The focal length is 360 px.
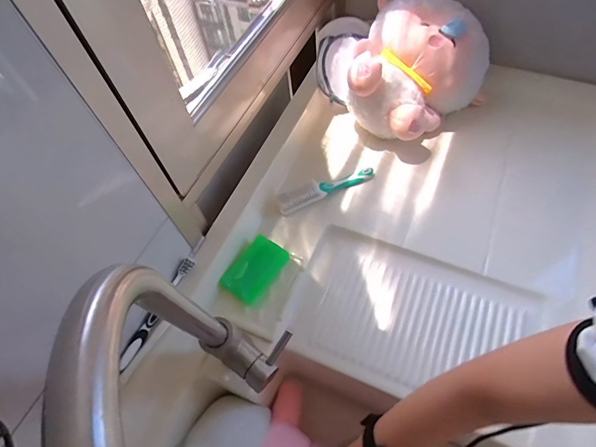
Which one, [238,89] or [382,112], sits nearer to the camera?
[382,112]

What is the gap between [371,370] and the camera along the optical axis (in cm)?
53.0

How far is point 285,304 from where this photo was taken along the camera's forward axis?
0.579 metres

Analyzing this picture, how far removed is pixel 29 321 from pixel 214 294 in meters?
0.358

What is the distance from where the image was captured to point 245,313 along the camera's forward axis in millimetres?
576

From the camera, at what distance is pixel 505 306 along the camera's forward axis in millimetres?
557

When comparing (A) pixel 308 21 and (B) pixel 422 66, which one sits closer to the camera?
(B) pixel 422 66

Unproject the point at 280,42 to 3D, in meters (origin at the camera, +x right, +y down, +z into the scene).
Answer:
(-0.038, -0.401, 0.804)

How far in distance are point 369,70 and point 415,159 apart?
19.2 cm

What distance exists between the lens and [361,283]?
610 mm

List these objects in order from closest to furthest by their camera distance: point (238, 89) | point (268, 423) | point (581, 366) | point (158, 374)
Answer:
point (581, 366) → point (158, 374) → point (268, 423) → point (238, 89)

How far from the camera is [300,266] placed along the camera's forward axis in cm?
61.3

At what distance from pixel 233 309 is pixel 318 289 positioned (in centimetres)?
14.2

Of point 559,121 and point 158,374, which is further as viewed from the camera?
point 559,121

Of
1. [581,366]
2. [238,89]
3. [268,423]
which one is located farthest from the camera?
[238,89]

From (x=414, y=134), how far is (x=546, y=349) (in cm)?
43.9

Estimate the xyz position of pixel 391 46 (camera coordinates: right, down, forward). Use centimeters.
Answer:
(17.2, -32.7, 66.7)

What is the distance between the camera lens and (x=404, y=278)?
601 mm

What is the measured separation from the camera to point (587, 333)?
9.71 inches

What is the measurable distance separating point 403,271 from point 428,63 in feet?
1.234

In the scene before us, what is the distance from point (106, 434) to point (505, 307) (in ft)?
1.885

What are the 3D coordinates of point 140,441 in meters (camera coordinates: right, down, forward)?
(-0.208, 0.290, 0.486)

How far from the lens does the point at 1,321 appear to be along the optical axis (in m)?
0.626
